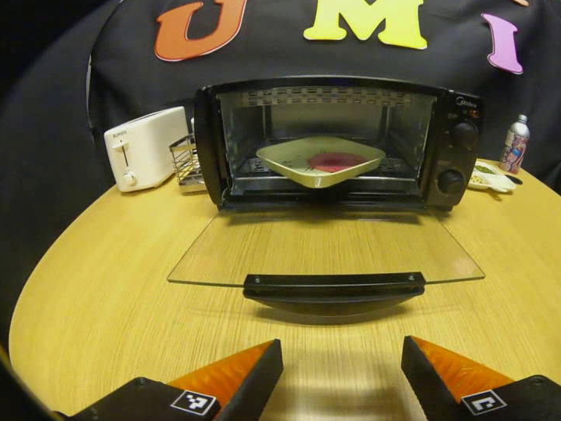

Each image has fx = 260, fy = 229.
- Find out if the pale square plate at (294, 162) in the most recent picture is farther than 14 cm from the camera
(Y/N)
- Y
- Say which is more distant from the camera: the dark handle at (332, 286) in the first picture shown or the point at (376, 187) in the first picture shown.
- the point at (376, 187) in the first picture shown
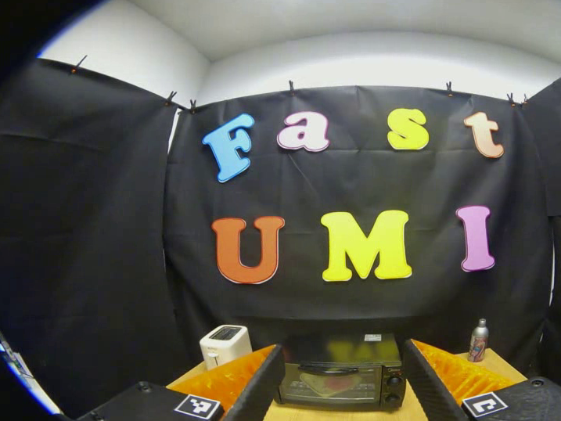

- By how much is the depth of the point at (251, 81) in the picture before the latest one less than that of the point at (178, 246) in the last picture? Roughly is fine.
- 74 cm
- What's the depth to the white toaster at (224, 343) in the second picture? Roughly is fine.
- around 65 cm
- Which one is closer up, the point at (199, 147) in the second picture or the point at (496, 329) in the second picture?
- the point at (496, 329) in the second picture
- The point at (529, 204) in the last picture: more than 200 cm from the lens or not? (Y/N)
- N
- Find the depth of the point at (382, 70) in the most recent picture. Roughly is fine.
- around 104 cm
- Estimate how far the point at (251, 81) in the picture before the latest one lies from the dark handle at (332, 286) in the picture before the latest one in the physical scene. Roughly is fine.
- around 24 cm
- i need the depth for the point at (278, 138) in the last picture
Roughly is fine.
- around 103 cm
